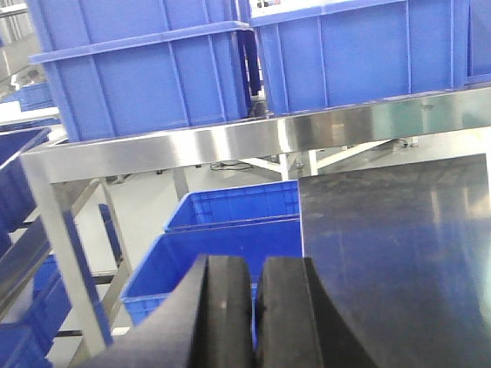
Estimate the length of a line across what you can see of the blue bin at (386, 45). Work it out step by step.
Physical size ≈ 32.1 cm
Edge pixels: (261, 66), (466, 33)
Size in pixels = √((466 - 261)² + (66 - 33)²) = 208 px
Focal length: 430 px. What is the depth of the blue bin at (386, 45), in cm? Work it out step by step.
Distance from the camera = focal length × physical size / size in pixels = 430 × 32.1 / 208 = 66.4 cm
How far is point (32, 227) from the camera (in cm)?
120.2
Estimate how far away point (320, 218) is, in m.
0.554
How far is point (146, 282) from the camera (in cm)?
104.9
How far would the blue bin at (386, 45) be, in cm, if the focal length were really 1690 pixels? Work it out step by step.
Distance from the camera = focal length × physical size / size in pixels = 1690 × 32.1 / 208 = 260.8 cm
